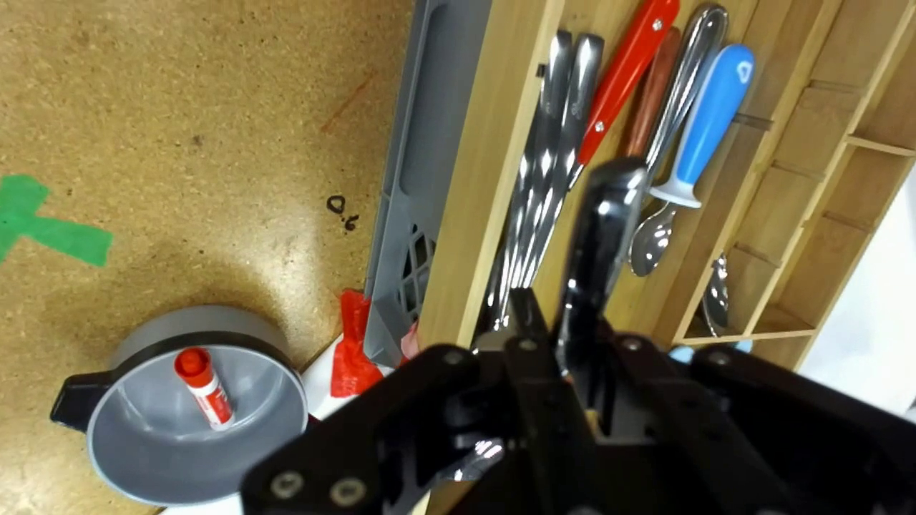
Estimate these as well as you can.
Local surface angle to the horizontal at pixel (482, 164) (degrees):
89
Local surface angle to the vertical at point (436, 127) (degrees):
11
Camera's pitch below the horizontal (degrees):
54
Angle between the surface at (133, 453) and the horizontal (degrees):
82
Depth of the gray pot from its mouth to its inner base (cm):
4.7
